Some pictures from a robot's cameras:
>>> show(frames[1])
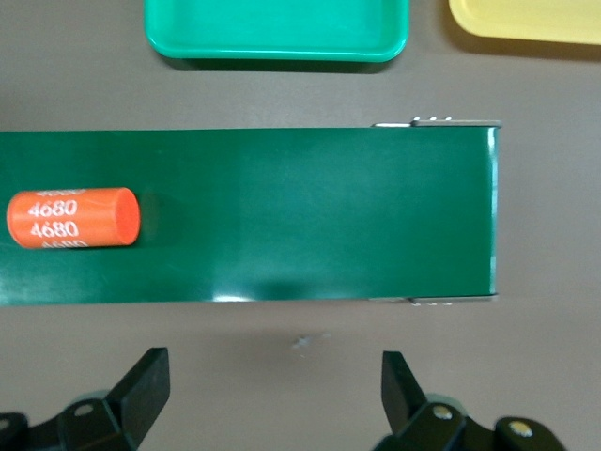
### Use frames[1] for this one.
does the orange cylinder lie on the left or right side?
left

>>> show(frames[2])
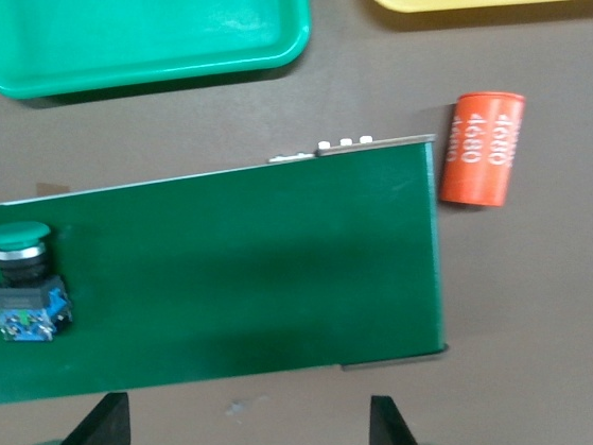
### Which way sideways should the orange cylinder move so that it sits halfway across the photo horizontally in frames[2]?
left

